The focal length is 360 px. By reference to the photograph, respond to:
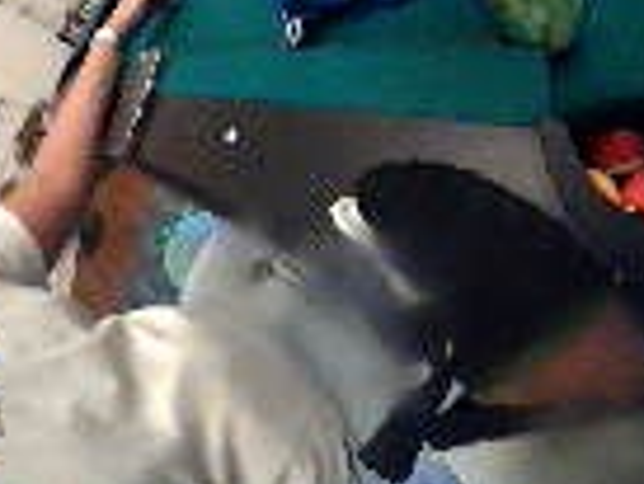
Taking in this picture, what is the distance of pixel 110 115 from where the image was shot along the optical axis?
51.3 cm

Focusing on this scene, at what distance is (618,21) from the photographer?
0.180 metres

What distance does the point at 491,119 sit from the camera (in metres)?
0.193

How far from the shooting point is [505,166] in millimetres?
189

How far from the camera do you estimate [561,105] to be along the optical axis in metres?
0.211

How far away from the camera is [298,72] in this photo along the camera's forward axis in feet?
0.952

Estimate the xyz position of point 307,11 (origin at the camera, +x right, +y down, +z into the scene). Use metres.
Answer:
(-0.012, -0.233, 0.320)

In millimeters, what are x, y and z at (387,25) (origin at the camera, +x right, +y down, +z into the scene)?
(66, -198, 297)

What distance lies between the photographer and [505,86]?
0.618ft

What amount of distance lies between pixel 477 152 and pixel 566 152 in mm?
52

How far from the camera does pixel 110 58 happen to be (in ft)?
1.647

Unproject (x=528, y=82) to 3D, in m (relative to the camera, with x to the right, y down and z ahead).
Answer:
(0.122, -0.083, 0.180)

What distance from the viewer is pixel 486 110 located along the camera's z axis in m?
0.195
